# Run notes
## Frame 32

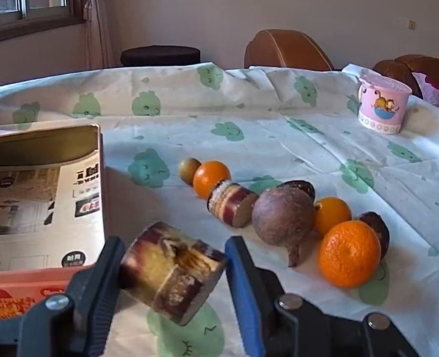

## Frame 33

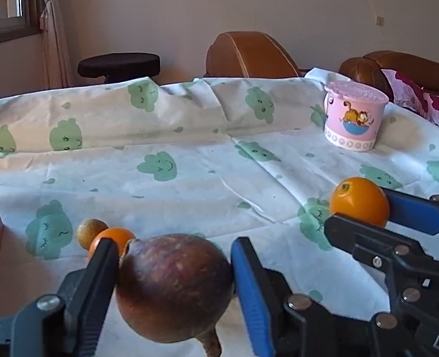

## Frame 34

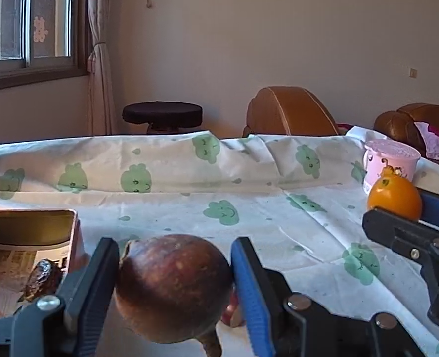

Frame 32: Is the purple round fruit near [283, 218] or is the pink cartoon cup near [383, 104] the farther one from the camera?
The pink cartoon cup
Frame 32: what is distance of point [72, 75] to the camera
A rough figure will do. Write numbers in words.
Seventeen inches
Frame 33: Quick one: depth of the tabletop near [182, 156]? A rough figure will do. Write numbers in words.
Fourteen inches
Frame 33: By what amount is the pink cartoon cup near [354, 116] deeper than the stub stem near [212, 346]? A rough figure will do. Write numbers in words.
Eleven inches
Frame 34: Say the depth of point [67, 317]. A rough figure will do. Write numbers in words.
Three inches
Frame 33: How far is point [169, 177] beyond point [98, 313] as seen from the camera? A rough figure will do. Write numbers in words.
Nine inches
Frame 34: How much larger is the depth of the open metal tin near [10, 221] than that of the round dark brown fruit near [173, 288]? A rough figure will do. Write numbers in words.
Six inches
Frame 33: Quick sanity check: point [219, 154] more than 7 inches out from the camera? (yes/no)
Yes
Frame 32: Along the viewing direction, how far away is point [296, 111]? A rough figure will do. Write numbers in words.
Twenty inches
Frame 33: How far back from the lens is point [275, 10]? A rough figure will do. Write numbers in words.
Eighty-seven inches
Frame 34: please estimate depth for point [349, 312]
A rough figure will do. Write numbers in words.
Nine inches
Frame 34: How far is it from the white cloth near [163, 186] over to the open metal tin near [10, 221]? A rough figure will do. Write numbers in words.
Nine inches
